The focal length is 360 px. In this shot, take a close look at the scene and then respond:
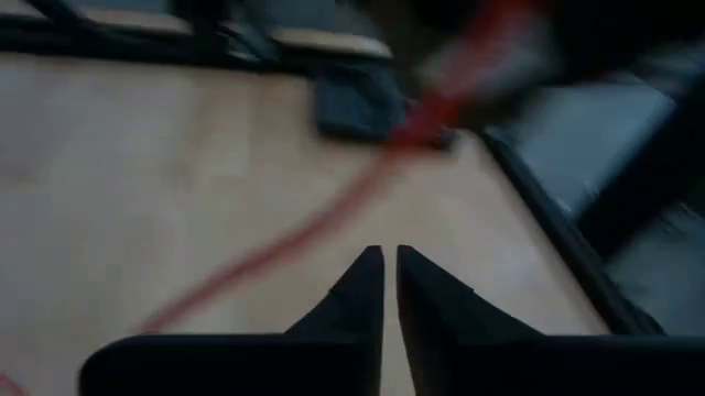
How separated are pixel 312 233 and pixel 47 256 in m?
0.197

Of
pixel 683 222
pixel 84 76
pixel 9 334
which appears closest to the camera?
pixel 9 334

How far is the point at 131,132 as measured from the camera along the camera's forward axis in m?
0.377

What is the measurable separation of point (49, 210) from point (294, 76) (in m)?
0.348

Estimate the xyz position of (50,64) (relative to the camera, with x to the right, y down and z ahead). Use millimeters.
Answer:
(-386, -171, 447)

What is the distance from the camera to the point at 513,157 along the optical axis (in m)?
0.431

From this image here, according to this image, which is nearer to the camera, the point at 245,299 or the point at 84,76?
the point at 245,299

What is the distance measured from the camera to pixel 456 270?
1.038 feet

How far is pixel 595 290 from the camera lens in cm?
30.6

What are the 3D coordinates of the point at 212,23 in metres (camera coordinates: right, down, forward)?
(-0.194, -0.237, 0.479)

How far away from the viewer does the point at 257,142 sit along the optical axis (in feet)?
1.316

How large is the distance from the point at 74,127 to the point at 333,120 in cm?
27.4

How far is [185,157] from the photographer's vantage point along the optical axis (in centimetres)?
36.3

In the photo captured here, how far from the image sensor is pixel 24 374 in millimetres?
206

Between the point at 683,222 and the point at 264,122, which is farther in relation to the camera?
the point at 683,222

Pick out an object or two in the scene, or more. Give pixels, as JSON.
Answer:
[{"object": "red cord", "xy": [289, 239]}]

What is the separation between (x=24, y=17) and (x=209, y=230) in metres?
0.448

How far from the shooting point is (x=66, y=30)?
1.449 ft
